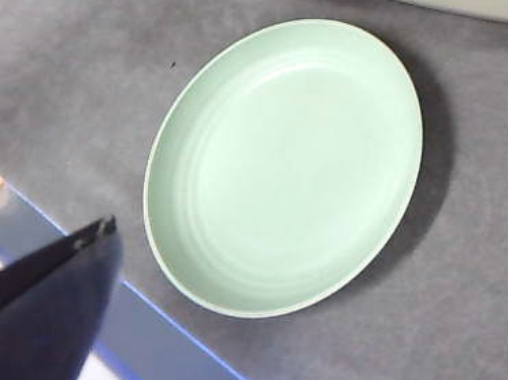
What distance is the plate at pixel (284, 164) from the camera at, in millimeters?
About 403 millimeters from the camera.
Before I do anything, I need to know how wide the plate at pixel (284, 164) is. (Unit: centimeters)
19.4 centimeters wide.
